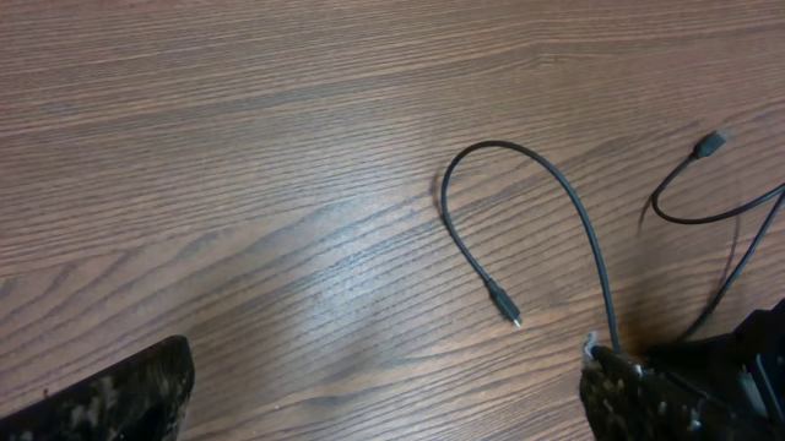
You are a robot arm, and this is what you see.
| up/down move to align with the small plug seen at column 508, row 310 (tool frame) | down by 12 centimetres |
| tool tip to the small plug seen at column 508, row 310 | 23 centimetres |
